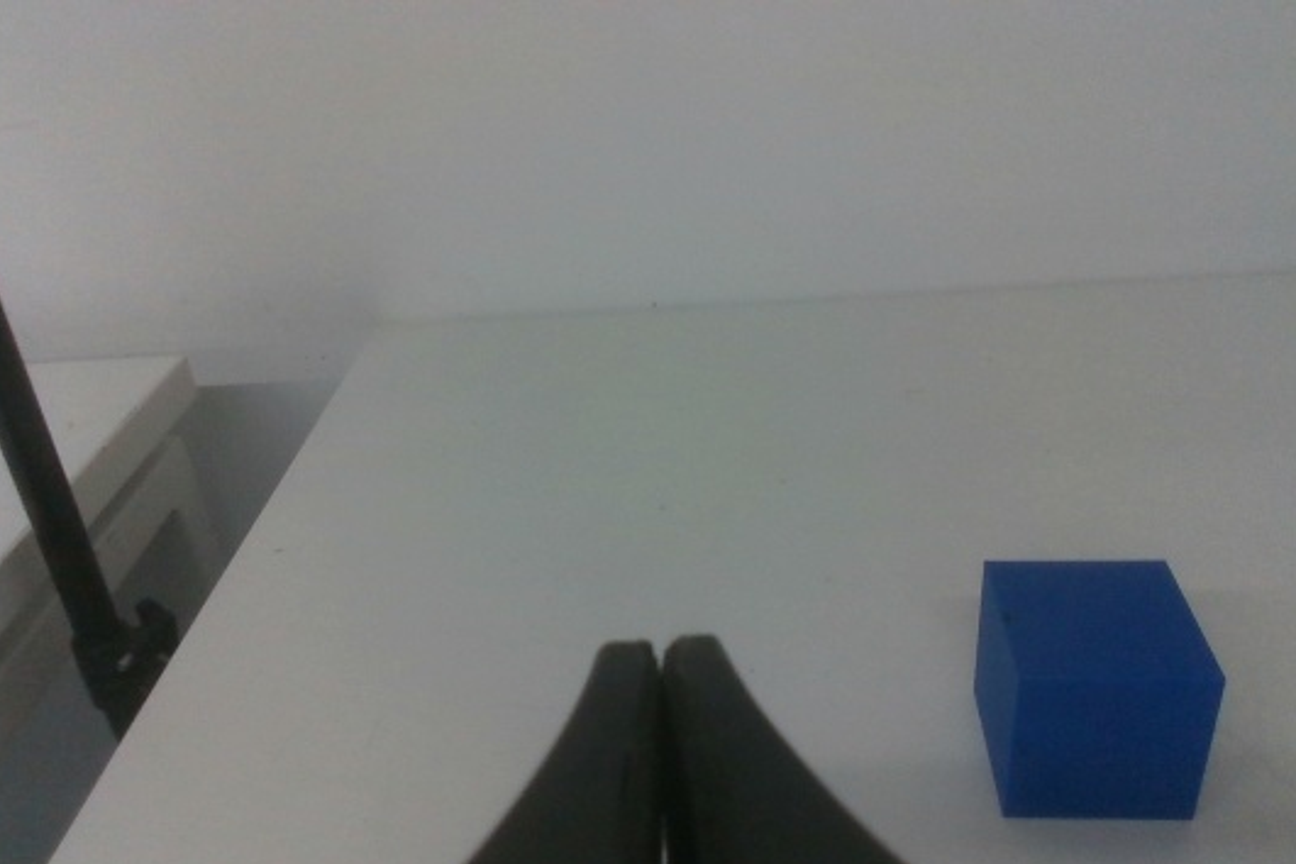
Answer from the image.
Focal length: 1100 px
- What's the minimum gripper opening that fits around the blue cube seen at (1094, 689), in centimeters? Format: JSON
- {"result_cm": 6.7}
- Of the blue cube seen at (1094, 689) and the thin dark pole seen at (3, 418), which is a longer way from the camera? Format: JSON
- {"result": "thin dark pole"}
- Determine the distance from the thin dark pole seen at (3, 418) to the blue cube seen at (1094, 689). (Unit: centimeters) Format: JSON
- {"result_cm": 38.0}
